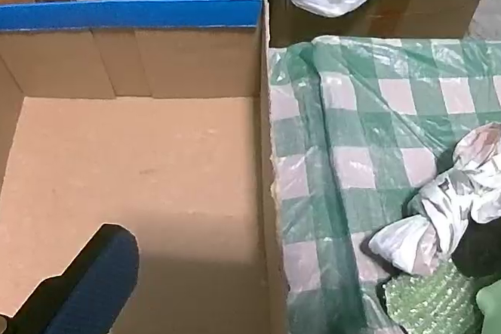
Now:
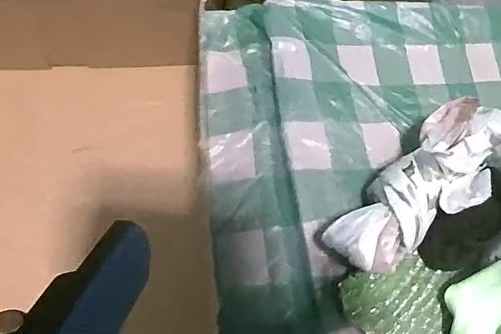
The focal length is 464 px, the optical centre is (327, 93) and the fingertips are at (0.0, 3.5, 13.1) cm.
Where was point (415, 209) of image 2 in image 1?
[450, 219]
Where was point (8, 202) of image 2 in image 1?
[76, 218]
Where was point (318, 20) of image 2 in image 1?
[361, 57]
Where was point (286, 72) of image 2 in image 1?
[334, 104]
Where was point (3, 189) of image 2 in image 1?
[71, 207]
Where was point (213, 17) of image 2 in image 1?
[269, 54]
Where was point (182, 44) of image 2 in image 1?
[243, 78]
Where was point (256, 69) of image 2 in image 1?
[307, 101]
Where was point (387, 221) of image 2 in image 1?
[425, 229]
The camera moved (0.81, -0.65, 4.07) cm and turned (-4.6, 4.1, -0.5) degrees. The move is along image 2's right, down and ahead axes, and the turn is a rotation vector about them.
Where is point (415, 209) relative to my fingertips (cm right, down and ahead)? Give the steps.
Same point in image 1: (450, 219)
Lens distortion: too large to triangulate
Depth by eye ~ 25.2 cm
Right of the camera ~ 5.0 cm
Down from the camera ~ 6.5 cm
From the fingertips = (right, down, depth) - fingertips = (5.0, 6.5, 25.2) - (0.0, 3.5, 13.1) = (5.0, 3.0, 12.1) cm
If I closed now, would that point be between the fingertips? no
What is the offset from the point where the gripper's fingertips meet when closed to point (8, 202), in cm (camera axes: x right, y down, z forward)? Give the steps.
Same point in image 1: (76, 218)
Lens distortion: too large to triangulate
Depth by eye ~ 25.0 cm
Right of the camera ~ -21.3 cm
Down from the camera ~ 7.3 cm
From the fingertips = (right, down, depth) - fingertips = (-21.3, 7.3, 25.0) - (0.0, 3.5, 13.1) = (-21.3, 3.8, 11.9) cm
If I closed now, would that point be between the fingertips? no
